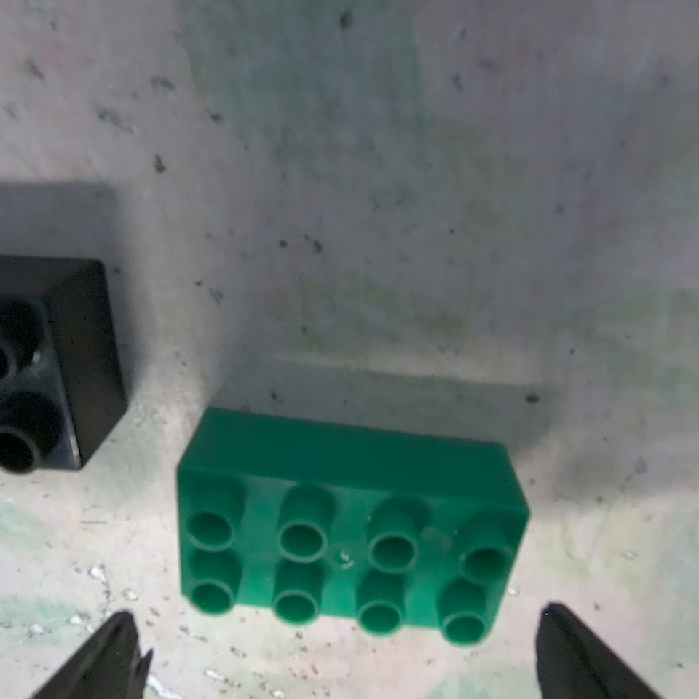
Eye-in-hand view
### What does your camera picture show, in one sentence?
It shows a green toy brick and part of a black one on a scuffed, speckled pale surface, with two dark gripper tips at the bottom.

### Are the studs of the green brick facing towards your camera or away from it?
Towards the camera

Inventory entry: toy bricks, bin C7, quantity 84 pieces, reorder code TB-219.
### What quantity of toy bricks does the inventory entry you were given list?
The entry lists 84 pieces.

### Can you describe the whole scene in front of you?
A green toy building brick with eight hollow studs lies on a pale, worn surface marked with dark specks and faint greenish patches. Part of a black brick is visible at the left edge. Two dark gripper tips show at the bottom corners.

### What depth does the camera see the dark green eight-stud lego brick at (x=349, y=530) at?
3.6 inches

